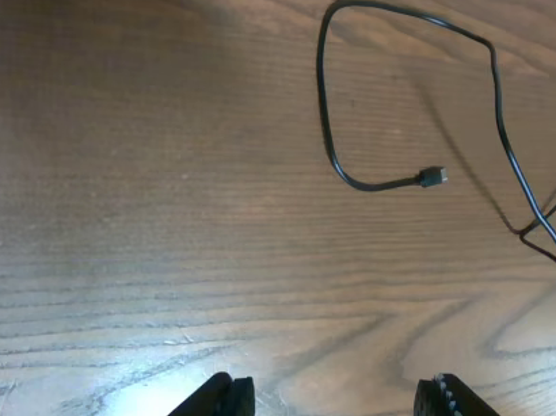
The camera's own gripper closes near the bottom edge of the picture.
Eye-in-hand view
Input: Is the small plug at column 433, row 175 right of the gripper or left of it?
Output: right
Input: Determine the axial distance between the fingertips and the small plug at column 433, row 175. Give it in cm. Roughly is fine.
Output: 24 cm
